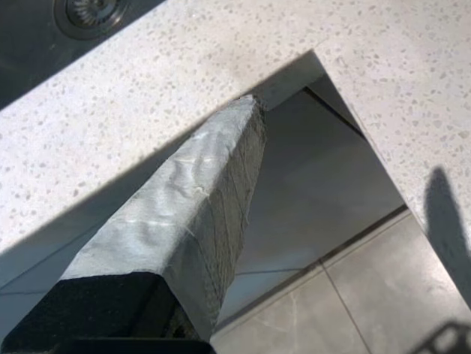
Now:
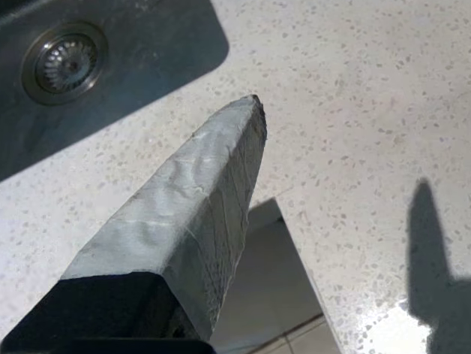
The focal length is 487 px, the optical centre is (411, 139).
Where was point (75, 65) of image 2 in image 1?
[102, 2]
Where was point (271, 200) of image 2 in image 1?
[310, 52]
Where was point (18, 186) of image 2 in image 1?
[82, 67]
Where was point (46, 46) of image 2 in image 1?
out of view
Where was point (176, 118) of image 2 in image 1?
out of view
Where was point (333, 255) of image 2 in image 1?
[370, 90]
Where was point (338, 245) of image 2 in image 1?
[374, 80]
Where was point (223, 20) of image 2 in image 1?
out of view
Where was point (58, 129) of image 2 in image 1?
hidden
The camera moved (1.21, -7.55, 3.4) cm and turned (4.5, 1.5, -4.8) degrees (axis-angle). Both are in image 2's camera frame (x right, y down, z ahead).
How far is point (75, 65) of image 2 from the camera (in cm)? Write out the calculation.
Match in image 1: (102, 2)
Lens distortion: too large to triangulate
Depth ≈ 60.7 cm
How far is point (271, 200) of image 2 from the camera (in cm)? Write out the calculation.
Match in image 1: (310, 52)
Lens distortion: small
With the camera's turn undone = (310, 52) rotated by (-4.5, -1.5, 4.8) degrees = (304, 82)
Parallax in y = 82 - 200 = -118 px
Pixels from centre = 82 - 139 = -57 px
Depth = (focal length · move down - pixels from centre · move ahead) / parallax = (487 · (-7.55) - (-57) · 3.4) / (-118) = (-3676.85 - (-193.8)) / (-118) = -3483.05 / (-118) = 29.5 cm
